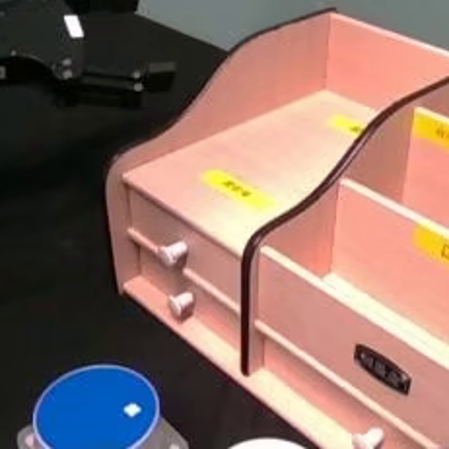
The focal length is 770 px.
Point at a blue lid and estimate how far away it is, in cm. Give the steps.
Location: (102, 405)
Edges: (34, 412), (158, 412)
Apparent size = 158 - 34 = 124 px
Actual size ≈ 5.3 cm
Depth = focal length · actual size / apparent size = 770 · 5.3 / 124 = 32.9 cm
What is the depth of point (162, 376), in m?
0.422
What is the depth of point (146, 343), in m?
0.442
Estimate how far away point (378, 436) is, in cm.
35.4
